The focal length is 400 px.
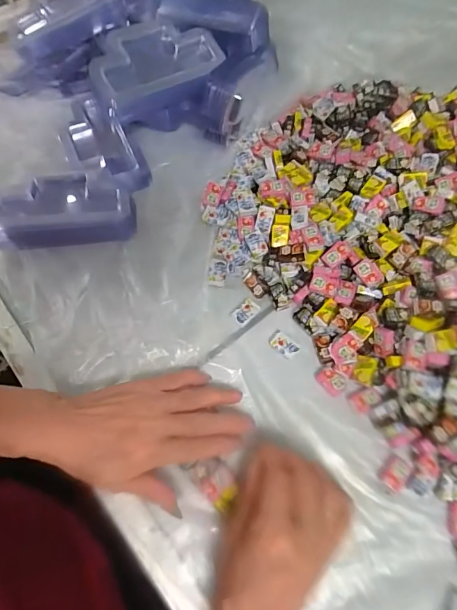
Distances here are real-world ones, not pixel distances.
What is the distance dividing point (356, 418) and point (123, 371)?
0.216 metres

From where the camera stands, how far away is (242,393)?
0.358m

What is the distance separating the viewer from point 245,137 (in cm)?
47.0

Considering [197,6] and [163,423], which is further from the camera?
[197,6]

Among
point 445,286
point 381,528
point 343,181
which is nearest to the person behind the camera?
point 381,528

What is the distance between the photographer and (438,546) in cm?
31.1

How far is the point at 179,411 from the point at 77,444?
0.266ft

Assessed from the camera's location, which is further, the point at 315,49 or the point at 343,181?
the point at 315,49

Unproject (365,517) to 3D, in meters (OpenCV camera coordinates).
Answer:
(0.112, 0.175, 0.321)

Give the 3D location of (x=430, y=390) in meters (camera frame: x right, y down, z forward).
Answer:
(0.165, 0.070, 0.319)

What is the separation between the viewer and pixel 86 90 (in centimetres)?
48.9

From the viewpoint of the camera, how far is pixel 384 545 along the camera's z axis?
312 millimetres

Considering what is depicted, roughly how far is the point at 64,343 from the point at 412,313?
318mm

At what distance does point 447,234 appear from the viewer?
0.379 metres

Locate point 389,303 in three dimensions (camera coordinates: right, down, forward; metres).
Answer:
(0.150, -0.001, 0.366)

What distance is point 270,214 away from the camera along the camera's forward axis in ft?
1.363

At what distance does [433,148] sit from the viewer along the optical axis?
41.6cm

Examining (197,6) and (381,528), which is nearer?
(381,528)

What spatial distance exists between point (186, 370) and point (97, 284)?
13.1 cm

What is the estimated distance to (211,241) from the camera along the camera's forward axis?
0.423 metres

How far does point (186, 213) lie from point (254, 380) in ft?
0.639

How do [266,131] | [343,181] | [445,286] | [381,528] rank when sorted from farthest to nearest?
1. [266,131]
2. [343,181]
3. [445,286]
4. [381,528]

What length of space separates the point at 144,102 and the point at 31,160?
144 millimetres
